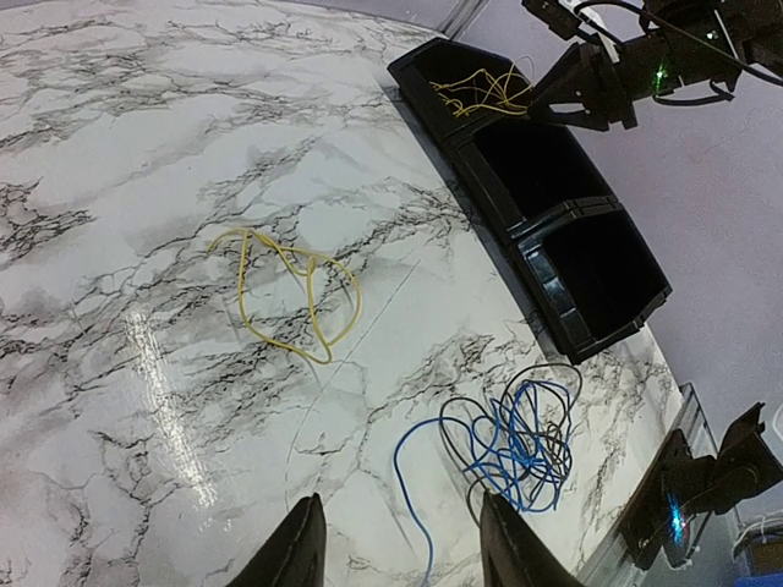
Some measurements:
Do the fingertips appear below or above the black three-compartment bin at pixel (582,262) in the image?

The fingertips appear below the black three-compartment bin at pixel (582,262) in the image.

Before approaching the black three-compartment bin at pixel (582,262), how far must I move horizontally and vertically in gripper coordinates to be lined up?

Move 8.6 inches right and 2.5 inches down.

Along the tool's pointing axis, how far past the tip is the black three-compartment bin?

14.9 inches ahead.

